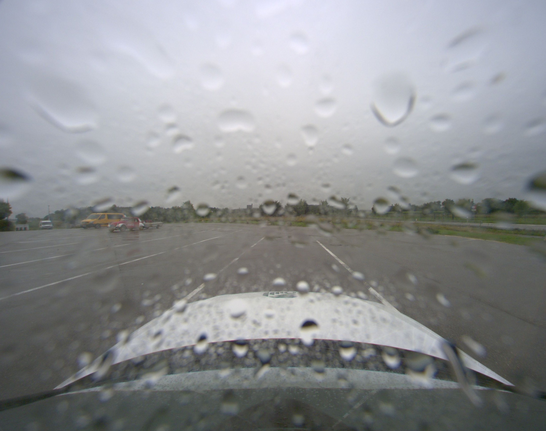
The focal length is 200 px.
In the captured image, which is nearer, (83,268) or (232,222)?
(83,268)

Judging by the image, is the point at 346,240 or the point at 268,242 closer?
the point at 268,242

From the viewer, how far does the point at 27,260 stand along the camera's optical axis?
7192 millimetres

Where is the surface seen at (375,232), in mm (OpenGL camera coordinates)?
(7887, -1429, -16404)

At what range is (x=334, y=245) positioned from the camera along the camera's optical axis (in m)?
10.5

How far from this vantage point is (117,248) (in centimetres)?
981

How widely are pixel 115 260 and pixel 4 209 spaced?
4902 centimetres

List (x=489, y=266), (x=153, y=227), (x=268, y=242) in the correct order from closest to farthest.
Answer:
(x=489, y=266), (x=268, y=242), (x=153, y=227)

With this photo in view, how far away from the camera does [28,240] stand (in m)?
13.3

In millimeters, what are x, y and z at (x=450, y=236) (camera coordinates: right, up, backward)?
(10482, -1305, -12319)

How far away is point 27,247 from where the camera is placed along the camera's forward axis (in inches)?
412

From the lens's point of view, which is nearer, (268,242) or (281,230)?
(268,242)

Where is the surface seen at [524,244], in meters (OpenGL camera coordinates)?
(10.65, -1.29, -8.78)

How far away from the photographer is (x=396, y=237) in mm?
12732

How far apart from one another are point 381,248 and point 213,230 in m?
17.6

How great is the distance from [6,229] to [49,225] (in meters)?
17.7

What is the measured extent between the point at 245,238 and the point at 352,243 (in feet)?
22.7

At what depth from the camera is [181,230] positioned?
2225 centimetres

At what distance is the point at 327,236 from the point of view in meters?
15.2

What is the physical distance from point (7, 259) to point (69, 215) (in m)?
96.9

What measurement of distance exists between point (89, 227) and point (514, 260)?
1582 inches

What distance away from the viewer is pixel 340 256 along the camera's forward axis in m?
7.58

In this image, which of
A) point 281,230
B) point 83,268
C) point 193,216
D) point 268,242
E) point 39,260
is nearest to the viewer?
point 83,268
